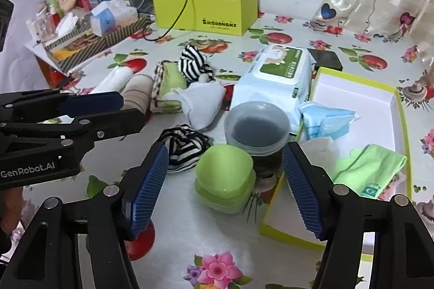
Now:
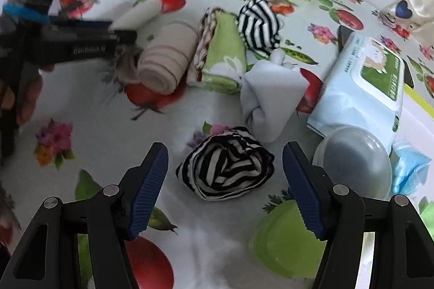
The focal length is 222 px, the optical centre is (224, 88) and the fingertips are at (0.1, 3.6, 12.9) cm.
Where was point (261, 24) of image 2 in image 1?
[191, 62]
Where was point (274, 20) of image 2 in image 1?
[198, 56]
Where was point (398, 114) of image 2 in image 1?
[297, 86]
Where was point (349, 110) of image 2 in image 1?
[253, 95]
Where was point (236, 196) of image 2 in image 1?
[189, 167]
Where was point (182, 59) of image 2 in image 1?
[144, 96]
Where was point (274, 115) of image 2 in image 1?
[200, 110]
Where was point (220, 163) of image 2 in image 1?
[171, 146]
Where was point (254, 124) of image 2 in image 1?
[191, 121]
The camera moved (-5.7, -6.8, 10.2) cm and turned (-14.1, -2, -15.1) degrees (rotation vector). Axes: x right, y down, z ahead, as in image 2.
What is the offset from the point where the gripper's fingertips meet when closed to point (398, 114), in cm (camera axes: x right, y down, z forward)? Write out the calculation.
In image 1: (297, 86)
Lens distortion: too large to triangulate
Depth ~ 16.3 cm
Right of the camera ~ 16.7 cm
Down from the camera ~ 2.5 cm
From the fingertips = (right, down, depth) - fingertips = (16.7, 2.5, 16.3) - (0.1, 3.6, 12.9) = (16.6, -1.1, 3.4) cm
Between the fingers? no
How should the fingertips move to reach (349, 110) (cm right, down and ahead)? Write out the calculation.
In image 1: (253, 95)
Lens distortion: too large to triangulate
Depth ~ 17.2 cm
Right of the camera ~ 11.0 cm
Down from the camera ~ 1.9 cm
From the fingertips = (right, down, depth) - fingertips = (11.0, 1.9, 17.2) - (0.1, 3.6, 12.9) = (10.9, -1.7, 4.3) cm
Between the fingers? no
